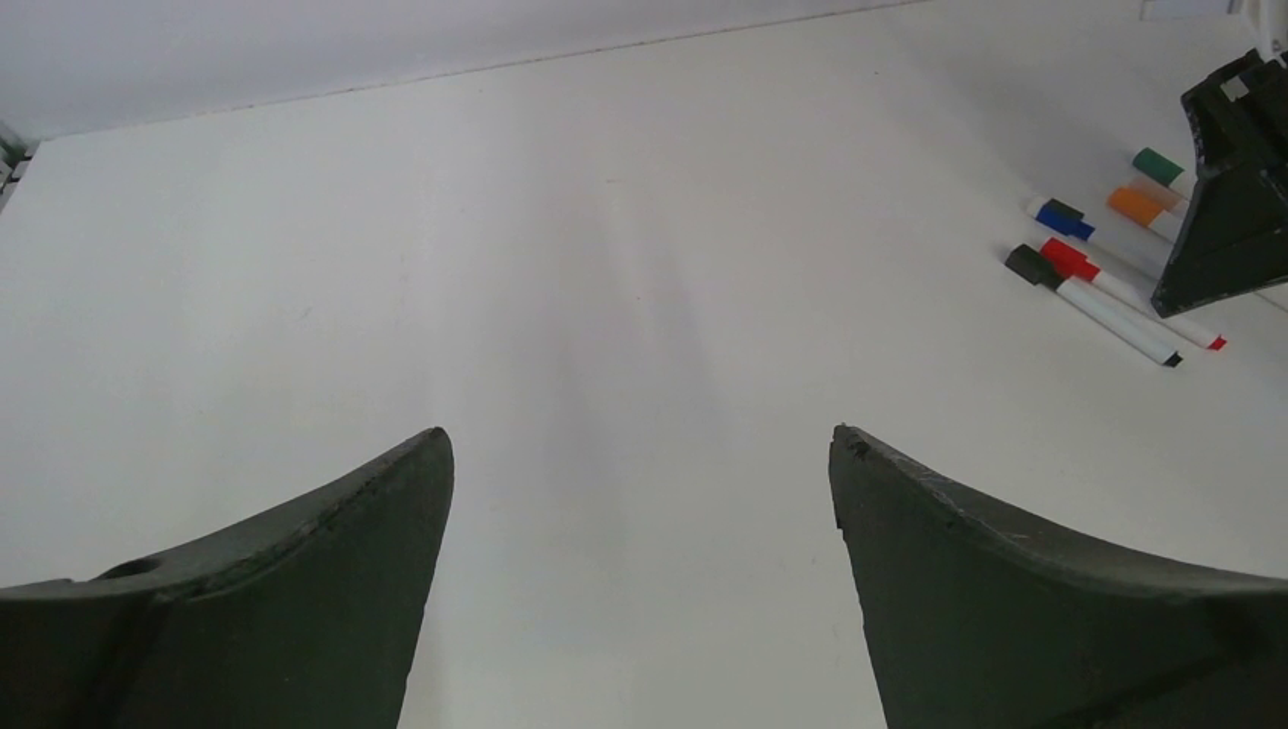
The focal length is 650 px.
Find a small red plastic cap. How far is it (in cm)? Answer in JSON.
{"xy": [1062, 254], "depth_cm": 38.7}
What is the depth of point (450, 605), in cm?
29.8
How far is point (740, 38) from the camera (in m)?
0.57
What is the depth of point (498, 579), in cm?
30.3
